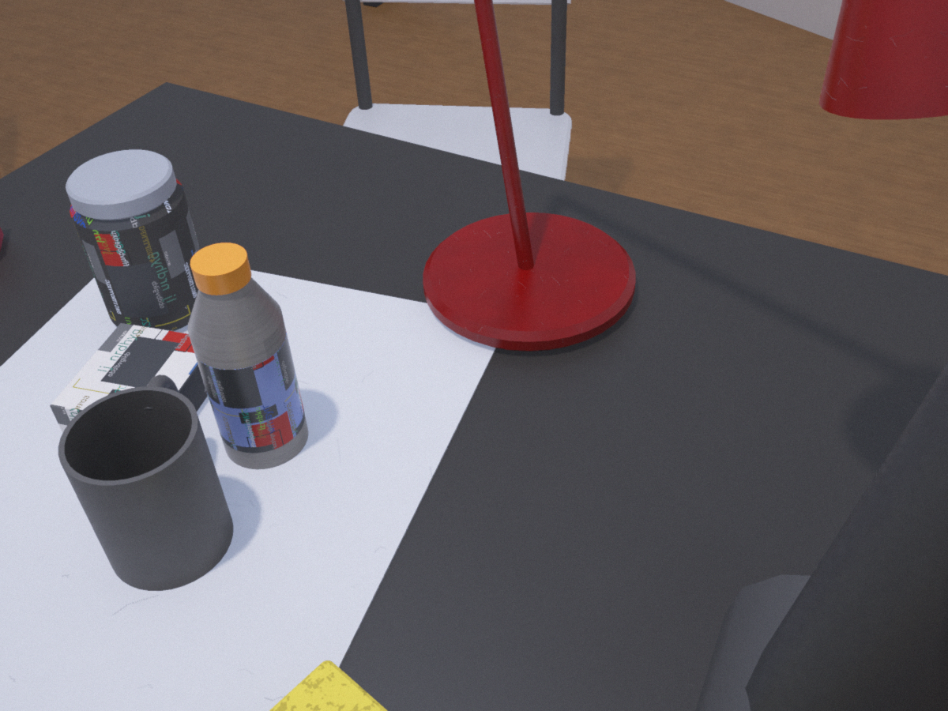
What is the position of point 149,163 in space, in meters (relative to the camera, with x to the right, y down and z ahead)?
(-0.219, -0.130, 0.631)

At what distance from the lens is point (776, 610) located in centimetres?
33.8

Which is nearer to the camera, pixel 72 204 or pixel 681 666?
pixel 681 666

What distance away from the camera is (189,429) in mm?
511

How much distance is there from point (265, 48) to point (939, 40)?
10.345 feet

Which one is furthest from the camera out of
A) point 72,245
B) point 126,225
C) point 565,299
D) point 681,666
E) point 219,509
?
point 72,245

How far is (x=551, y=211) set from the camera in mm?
779

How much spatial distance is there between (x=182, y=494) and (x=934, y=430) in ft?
1.21

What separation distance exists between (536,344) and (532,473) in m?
0.11

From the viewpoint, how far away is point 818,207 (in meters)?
2.35

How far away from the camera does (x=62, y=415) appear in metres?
0.58

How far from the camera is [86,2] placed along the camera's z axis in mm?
3598

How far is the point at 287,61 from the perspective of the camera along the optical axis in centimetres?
312.8

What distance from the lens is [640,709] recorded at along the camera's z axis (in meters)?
0.45

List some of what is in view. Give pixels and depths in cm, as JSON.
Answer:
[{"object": "jar", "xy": [137, 237], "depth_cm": 61.4}]

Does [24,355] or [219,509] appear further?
[24,355]

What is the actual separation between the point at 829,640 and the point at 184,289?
516 millimetres

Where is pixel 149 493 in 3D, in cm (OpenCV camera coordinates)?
(-16.0, 6.8, 46.1)
